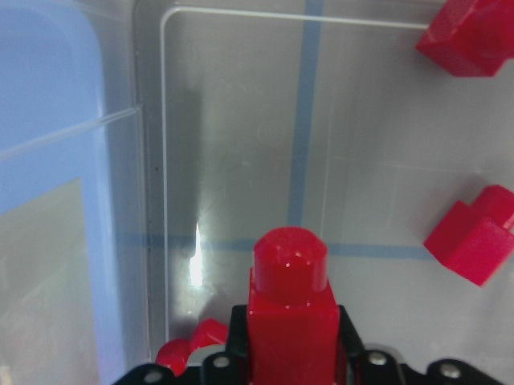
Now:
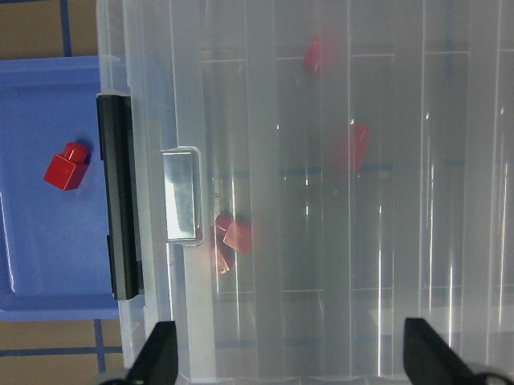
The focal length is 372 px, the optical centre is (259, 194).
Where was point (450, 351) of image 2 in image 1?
on the gripper
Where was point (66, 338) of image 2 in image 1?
out of view
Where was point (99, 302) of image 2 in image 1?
out of view
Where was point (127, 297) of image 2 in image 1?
out of view
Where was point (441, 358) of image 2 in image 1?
on the gripper
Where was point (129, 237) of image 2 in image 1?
out of view
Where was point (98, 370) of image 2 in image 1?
out of view
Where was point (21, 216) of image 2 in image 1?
out of view
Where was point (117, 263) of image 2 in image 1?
out of view
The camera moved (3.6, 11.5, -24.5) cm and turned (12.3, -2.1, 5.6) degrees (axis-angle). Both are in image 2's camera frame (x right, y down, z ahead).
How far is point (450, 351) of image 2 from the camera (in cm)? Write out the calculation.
Match in image 1: it moves with the camera, so can't triangulate
Depth by eye ≈ 11.8 cm
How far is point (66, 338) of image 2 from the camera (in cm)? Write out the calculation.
Match in image 1: out of view, so can't triangulate
Depth by eye ≈ 51.8 cm
